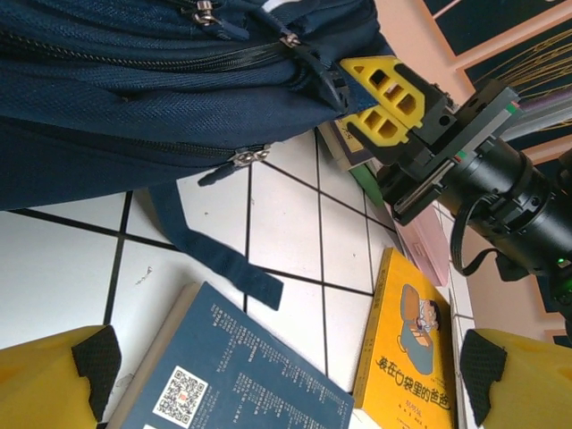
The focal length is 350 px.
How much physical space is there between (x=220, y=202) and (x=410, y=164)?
141mm

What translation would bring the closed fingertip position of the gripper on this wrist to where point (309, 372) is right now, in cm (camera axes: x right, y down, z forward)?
(1.9, 9.1, 19.0)

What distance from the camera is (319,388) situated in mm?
290

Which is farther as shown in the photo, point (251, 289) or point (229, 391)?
point (251, 289)

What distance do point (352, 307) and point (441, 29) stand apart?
49.2 cm

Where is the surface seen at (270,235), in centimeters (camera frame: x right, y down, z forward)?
(-1.2, 1.6, 30.7)

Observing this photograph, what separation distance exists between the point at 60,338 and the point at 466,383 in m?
0.10

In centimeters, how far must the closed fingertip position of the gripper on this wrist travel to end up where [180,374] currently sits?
13.5

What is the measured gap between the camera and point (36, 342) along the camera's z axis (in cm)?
7.9

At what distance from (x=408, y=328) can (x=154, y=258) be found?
1.029 feet

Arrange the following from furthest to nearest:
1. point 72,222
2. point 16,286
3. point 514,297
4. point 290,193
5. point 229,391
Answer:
point 514,297 → point 290,193 → point 229,391 → point 72,222 → point 16,286

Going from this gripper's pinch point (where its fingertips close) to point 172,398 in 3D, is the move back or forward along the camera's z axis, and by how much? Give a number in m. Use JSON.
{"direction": "forward", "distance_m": 0.101}

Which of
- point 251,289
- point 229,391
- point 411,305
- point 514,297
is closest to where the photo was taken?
point 229,391

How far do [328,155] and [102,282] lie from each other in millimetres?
293

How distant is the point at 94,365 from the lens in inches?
3.29

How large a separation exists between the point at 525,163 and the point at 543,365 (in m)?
0.20

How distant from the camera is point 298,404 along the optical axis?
268 millimetres

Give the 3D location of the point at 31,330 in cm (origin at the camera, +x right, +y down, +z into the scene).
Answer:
(-11.9, 5.4, 16.5)

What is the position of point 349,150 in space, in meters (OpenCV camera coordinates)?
(0.075, -0.075, 0.403)

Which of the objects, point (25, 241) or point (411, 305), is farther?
point (411, 305)

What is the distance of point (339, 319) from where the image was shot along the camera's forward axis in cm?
35.1

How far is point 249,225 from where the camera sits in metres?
0.29

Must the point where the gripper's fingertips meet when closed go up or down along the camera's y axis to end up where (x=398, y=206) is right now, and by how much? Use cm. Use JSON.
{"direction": "up", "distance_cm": 4.1}

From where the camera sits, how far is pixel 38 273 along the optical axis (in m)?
0.17

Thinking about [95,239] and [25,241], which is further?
[95,239]

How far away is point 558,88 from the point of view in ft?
2.34

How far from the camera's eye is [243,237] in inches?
11.14
